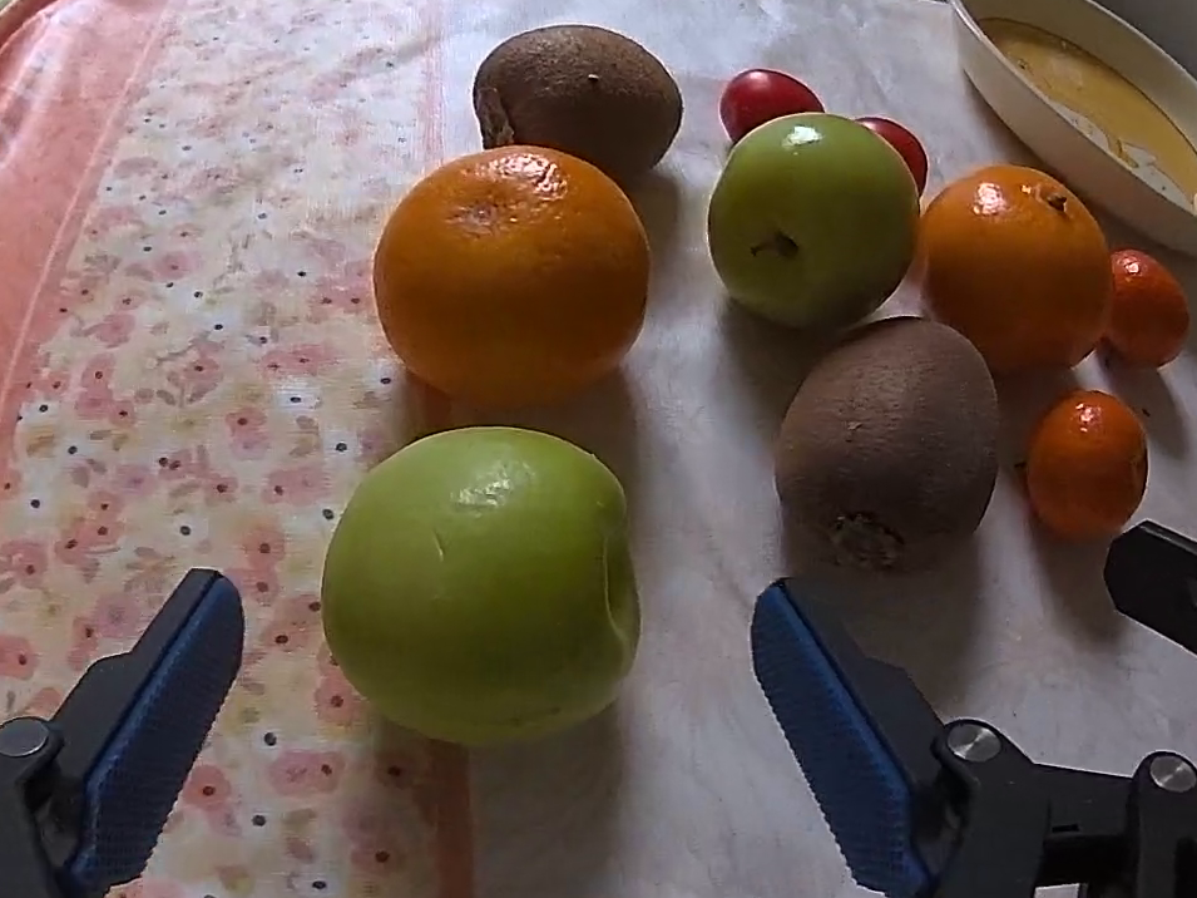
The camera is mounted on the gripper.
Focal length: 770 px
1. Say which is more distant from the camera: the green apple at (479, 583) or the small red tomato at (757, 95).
The small red tomato
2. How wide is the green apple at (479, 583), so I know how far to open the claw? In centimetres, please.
5 cm
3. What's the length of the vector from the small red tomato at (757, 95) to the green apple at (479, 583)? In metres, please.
0.18 m
